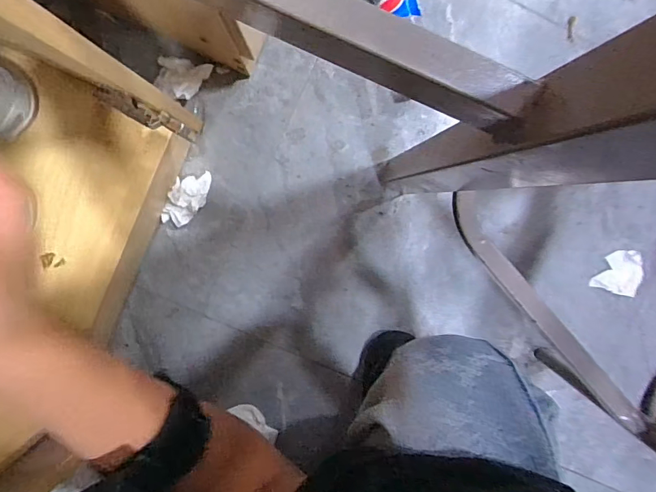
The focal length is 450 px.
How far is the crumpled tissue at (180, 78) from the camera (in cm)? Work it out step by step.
Edge pixels: (157, 60), (212, 71)
True span ~ 7.6 cm
Span in the image = sqrt((212 - 157)**2 + (71 - 60)**2) = 56 px
Distance from the camera = focal length * true span / span in the image = 450 * 7.6 / 56 = 61.1 cm
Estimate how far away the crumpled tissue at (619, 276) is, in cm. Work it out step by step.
Edge pixels: (590, 279), (643, 279)
True span ~ 8.1 cm
Span in the image = 643 - 590 = 53 px
Distance from the camera = focal length * true span / span in the image = 450 * 8.1 / 53 = 68.8 cm
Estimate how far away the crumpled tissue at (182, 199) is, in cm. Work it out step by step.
Edge pixels: (195, 175), (176, 228)
True span ~ 7.8 cm
Span in the image = sqrt((195 - 176)**2 + (228 - 175)**2) = 56 px
Distance from the camera = focal length * true span / span in the image = 450 * 7.8 / 56 = 62.7 cm
